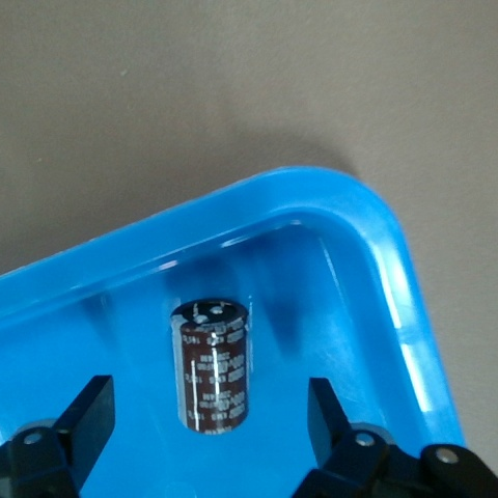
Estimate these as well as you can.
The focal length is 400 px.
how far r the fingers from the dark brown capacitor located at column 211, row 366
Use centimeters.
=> About 2.7 centimeters from the dark brown capacitor located at column 211, row 366.
